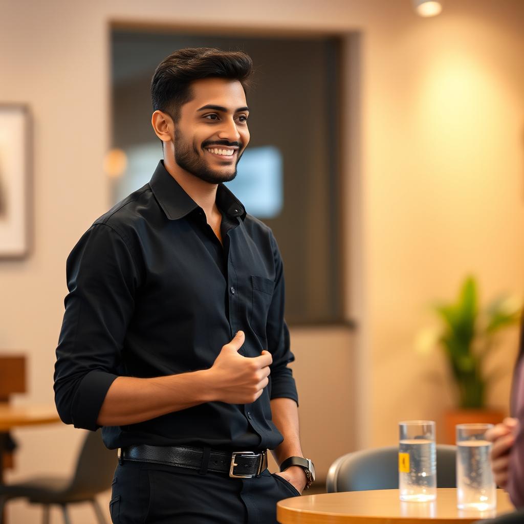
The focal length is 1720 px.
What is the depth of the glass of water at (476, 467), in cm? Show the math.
Edges: (473, 423), (478, 511)
True size ≈ 16.9 cm
Apparent size = sqrt((478 - 473)^2 + (511 - 423)^2) = 88 px
Distance = focal length * true size / apparent size = 1720 * 16.9 / 88 = 330.3 cm
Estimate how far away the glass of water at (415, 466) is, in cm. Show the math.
Edges: (417, 420), (418, 501)
True size ≈ 16.7 cm
Apparent size = sqrt((418 - 417)^2 + (501 - 420)^2) = 81 px
Distance = focal length * true size / apparent size = 1720 * 16.7 / 81 = 354.6 cm
